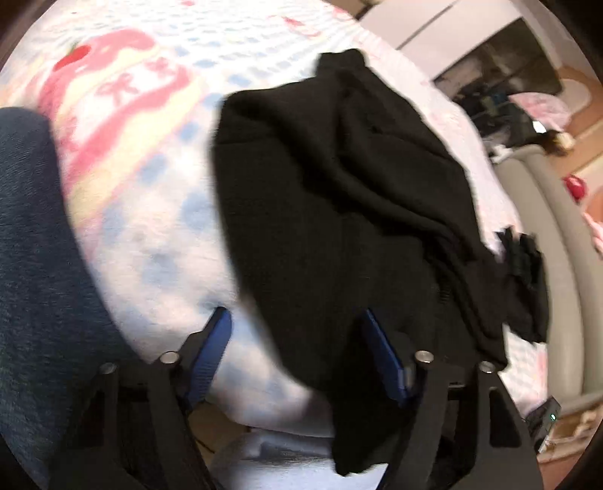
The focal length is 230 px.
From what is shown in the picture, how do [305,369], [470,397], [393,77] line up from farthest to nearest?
[393,77]
[305,369]
[470,397]

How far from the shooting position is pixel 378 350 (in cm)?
8.5

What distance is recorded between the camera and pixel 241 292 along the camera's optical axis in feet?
0.395

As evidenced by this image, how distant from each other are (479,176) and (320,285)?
864mm

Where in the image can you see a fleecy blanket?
(151, 211)

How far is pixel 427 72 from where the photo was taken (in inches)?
49.49

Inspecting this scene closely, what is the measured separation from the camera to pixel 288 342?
112 mm

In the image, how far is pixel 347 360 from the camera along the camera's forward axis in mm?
110

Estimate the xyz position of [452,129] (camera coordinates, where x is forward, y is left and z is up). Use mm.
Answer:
(664, -601, 466)

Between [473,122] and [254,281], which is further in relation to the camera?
[473,122]

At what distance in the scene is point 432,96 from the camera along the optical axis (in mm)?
697

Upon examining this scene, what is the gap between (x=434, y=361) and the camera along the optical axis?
0.064m

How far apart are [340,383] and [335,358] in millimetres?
15

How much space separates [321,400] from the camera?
0.379ft

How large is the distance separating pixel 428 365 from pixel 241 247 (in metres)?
0.101

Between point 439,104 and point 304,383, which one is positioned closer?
point 304,383

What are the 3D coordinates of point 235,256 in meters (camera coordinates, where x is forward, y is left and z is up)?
(0.119, 0.032, -0.003)

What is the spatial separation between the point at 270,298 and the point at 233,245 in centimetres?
3.4
